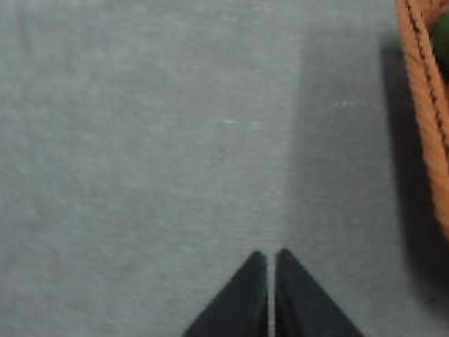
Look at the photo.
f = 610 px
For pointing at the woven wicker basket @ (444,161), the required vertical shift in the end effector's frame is down.
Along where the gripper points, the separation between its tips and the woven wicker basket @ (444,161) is 0.128 m.
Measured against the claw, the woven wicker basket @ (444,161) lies right.
